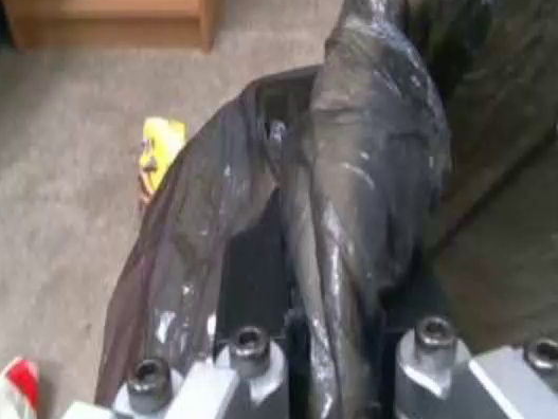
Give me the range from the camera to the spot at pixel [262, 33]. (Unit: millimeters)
It's roughly 1004 millimeters from the lens.
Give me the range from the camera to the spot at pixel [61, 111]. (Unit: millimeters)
It's roughly 854 millimeters from the lens.
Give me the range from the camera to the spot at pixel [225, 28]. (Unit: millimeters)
It's roughly 1021 millimeters from the lens.
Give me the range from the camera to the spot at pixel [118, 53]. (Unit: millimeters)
It's roughly 957 millimeters from the lens.
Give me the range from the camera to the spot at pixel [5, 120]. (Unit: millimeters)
It's roughly 839 millimeters from the lens.
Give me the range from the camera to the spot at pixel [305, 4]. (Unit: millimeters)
It's roughly 1072 millimeters from the lens.
